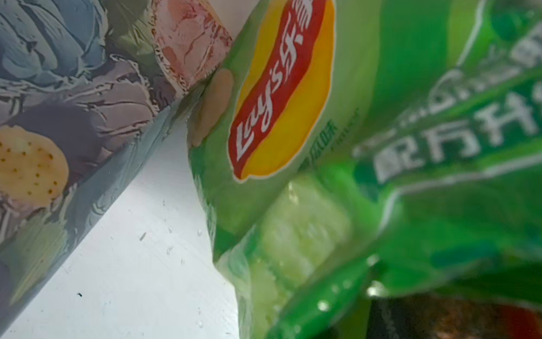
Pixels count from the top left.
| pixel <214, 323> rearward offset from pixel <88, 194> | 10.4 cm |
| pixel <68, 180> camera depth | 12.6 cm |
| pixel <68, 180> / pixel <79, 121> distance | 2.0 cm |
